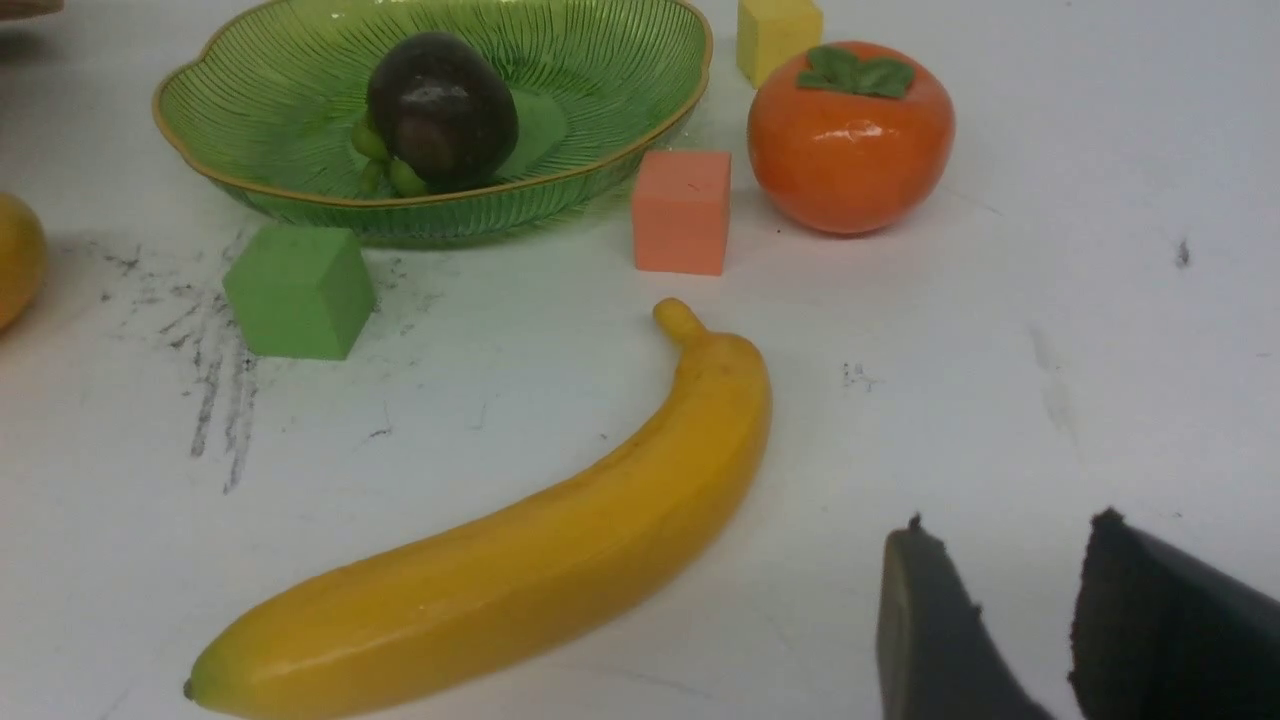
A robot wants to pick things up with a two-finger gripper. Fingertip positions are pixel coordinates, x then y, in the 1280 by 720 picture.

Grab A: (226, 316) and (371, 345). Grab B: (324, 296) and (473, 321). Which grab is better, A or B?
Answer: A

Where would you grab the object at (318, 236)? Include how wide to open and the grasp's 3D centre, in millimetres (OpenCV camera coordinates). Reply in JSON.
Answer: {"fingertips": [[222, 311], [396, 316]], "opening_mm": 67, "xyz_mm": [-129, -23, 335]}

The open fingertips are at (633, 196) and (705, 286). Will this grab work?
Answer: No

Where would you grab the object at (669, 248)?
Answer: [[595, 252], [766, 253]]

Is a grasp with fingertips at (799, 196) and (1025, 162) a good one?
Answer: No

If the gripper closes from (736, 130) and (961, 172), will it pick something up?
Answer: Yes

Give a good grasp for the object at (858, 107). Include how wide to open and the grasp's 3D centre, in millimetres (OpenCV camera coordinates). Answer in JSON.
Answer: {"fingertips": [[735, 156], [960, 139]], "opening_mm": 88, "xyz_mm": [74, -90, 356]}

